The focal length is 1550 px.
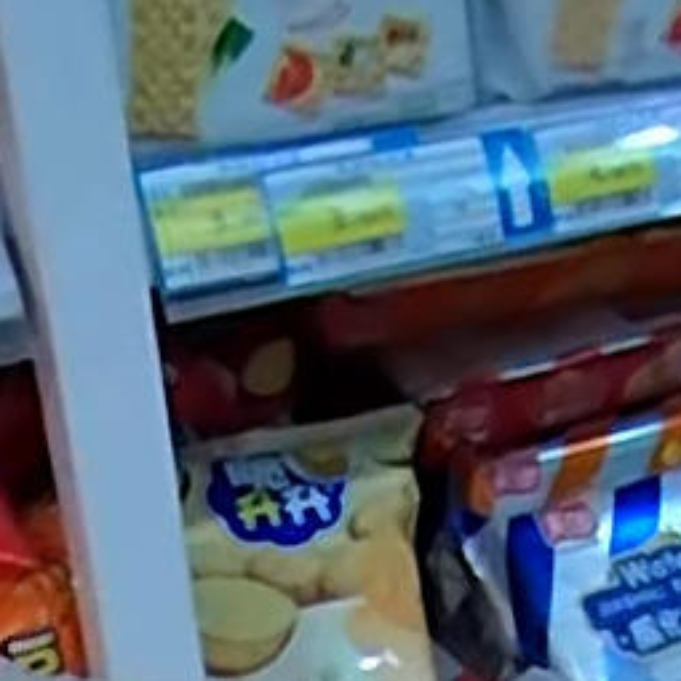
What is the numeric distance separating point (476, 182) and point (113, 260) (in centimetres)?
12.1

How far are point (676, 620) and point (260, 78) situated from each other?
336 millimetres

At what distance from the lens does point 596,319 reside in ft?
2.58

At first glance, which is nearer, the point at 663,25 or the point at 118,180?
the point at 118,180

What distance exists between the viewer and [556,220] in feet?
1.70

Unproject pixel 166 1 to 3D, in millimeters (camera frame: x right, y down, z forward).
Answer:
(-50, -98, 467)

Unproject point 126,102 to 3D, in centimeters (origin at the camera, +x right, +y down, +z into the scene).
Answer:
(-6.1, -6.8, 46.3)

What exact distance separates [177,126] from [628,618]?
12.86 inches

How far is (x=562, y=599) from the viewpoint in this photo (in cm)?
67.7

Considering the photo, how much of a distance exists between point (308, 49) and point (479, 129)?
0.06 metres

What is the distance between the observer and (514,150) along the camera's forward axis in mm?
512

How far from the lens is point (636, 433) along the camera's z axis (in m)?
0.75

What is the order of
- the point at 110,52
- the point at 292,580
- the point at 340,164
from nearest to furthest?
the point at 110,52 < the point at 340,164 < the point at 292,580

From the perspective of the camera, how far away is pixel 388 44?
0.50 m

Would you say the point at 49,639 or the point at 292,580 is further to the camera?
the point at 292,580

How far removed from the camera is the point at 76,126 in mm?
450

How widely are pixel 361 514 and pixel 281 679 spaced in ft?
0.26

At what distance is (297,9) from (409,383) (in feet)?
0.95

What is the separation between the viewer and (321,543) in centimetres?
61.6

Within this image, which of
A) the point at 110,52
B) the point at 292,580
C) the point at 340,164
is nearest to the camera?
the point at 110,52

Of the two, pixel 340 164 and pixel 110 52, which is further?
pixel 340 164

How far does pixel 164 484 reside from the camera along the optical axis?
1.589 feet

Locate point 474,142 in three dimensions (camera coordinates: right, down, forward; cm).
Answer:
(4.4, -6.4, 50.9)
